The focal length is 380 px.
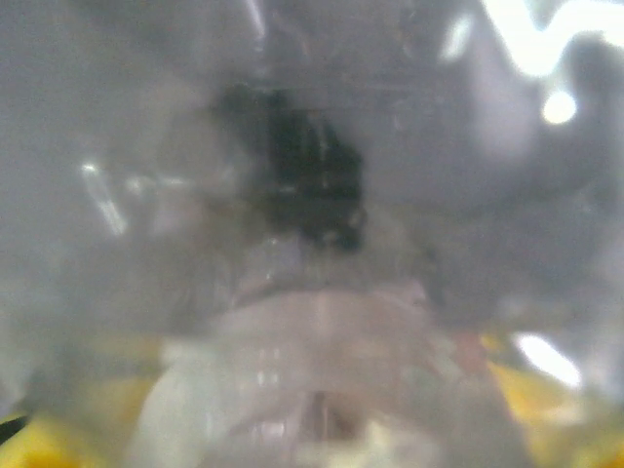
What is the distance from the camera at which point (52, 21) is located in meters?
0.423

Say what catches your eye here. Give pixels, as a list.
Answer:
- blurred clear bottle (322,381)
